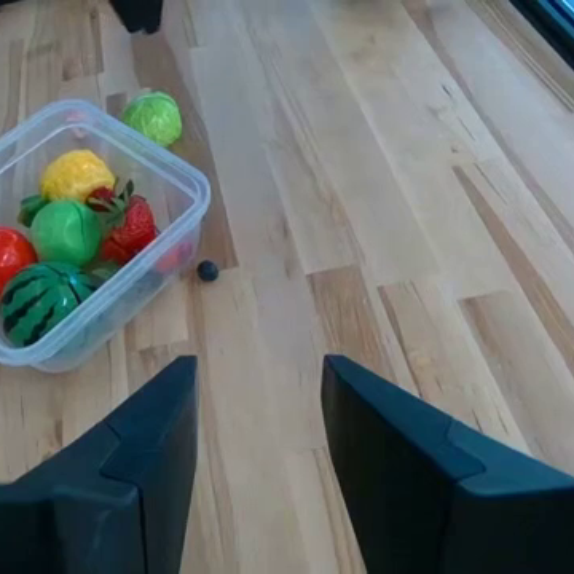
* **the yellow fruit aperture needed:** 52mm
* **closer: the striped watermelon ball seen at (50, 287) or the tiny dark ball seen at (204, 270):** the striped watermelon ball
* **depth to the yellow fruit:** 392mm
